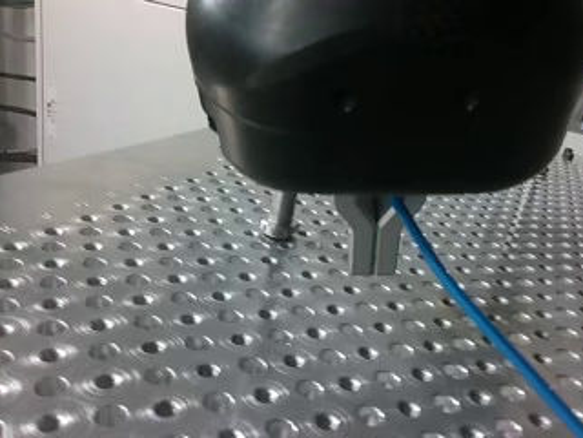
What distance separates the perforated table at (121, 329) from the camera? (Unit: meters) Estimated at 0.184 m.
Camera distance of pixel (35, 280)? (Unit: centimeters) It's roughly 20.3 cm from the lens.
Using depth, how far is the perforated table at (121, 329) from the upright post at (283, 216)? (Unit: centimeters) I get 10.5 cm.
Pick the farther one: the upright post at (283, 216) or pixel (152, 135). My answer is pixel (152, 135).
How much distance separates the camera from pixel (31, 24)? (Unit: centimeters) Somewhere near 179.1 cm.
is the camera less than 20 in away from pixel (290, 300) Yep.
